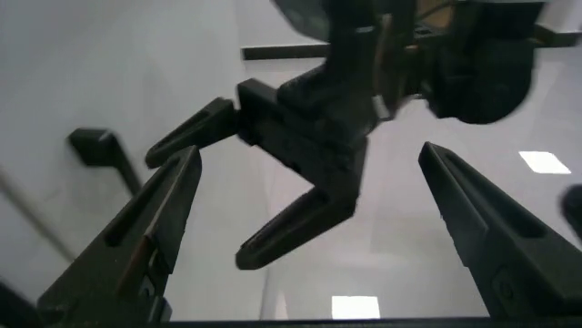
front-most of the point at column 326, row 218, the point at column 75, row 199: point at column 326, row 218
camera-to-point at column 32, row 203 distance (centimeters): 16.5
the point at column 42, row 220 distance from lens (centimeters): 17.2
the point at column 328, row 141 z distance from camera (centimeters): 15.5
